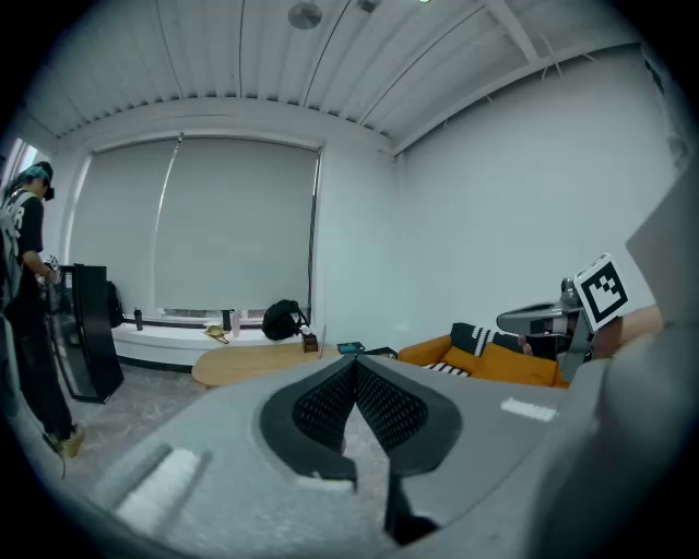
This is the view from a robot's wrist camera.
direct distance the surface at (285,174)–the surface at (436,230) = 175 centimetres
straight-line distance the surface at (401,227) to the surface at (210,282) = 222 centimetres
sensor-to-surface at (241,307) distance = 149 centimetres
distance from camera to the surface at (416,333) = 173 centimetres
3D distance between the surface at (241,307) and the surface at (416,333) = 189 centimetres
